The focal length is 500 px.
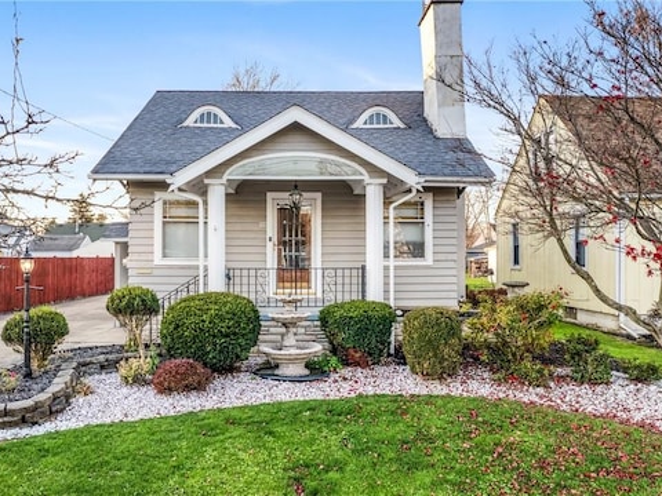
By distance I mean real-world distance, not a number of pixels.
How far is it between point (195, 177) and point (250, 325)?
114 inches

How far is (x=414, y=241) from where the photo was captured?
10.9m

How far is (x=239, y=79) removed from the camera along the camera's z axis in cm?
2614

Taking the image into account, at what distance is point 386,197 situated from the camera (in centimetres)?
1073

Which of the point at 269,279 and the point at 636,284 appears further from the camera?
the point at 636,284

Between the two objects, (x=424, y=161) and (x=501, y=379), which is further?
(x=424, y=161)

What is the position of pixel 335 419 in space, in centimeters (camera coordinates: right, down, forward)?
(5, 196, 575)

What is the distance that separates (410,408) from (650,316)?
28.9 ft

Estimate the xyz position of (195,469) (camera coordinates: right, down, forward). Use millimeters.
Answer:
(-1247, 2029, 4536)

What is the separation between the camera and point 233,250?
10.5m

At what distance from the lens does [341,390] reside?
715cm

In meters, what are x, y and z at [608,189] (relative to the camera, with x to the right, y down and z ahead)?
(3.90, -0.83, 7.36)

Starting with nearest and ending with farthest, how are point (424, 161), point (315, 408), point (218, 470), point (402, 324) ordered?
point (218, 470), point (315, 408), point (402, 324), point (424, 161)

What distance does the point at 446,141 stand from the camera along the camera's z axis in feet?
38.8

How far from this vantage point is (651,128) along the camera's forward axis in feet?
22.5

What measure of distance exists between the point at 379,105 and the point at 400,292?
195 inches

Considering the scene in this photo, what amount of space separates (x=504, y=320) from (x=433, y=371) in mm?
1422

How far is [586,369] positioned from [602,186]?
278 cm

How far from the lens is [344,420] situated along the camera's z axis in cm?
571

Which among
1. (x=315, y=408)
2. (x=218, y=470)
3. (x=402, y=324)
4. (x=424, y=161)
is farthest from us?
(x=424, y=161)

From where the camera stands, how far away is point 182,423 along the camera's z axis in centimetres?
565

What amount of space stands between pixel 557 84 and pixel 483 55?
135 centimetres

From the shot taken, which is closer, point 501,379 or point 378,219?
point 501,379
